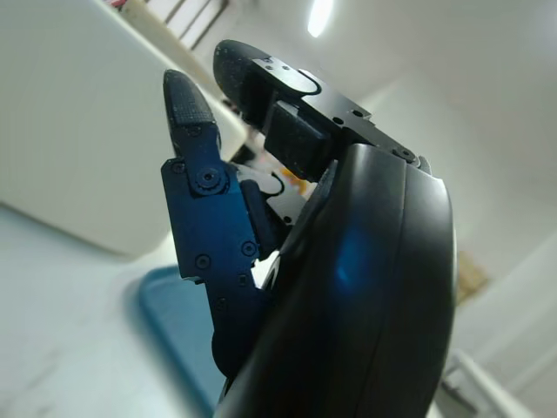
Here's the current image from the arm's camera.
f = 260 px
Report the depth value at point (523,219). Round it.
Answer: It's roughly 252 cm from the lens.
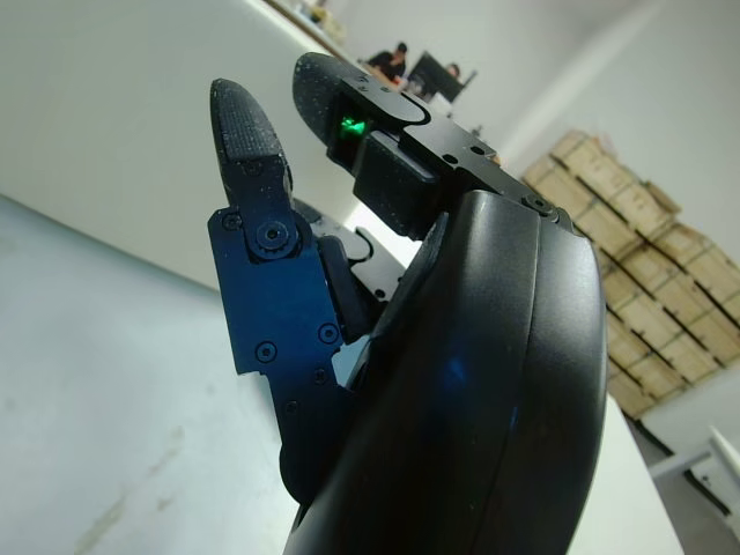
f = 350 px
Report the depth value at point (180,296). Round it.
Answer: It's roughly 21 cm from the lens.
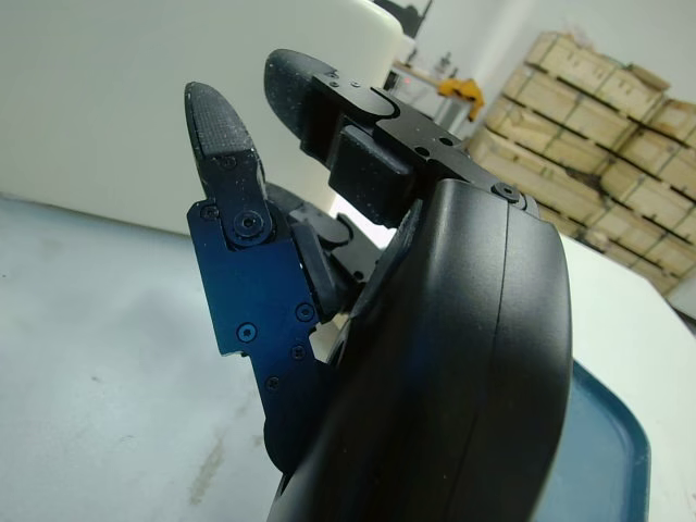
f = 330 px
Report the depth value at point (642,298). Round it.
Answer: It's roughly 52 cm from the lens.
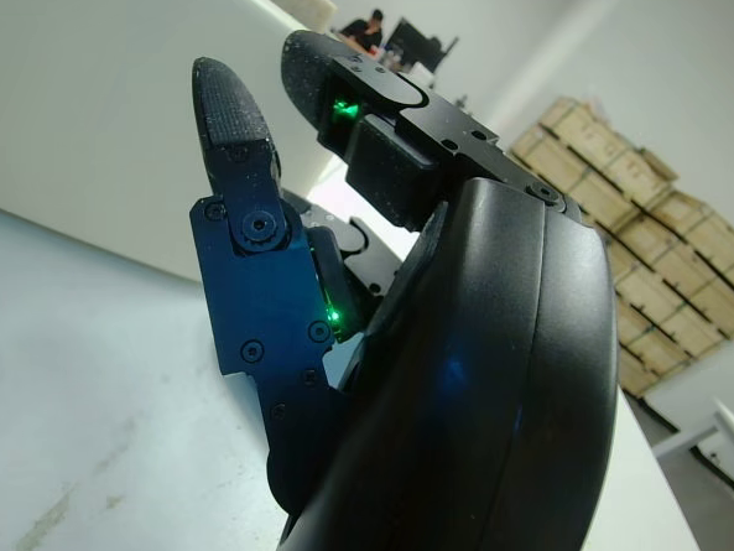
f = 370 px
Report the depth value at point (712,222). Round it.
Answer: It's roughly 272 cm from the lens.
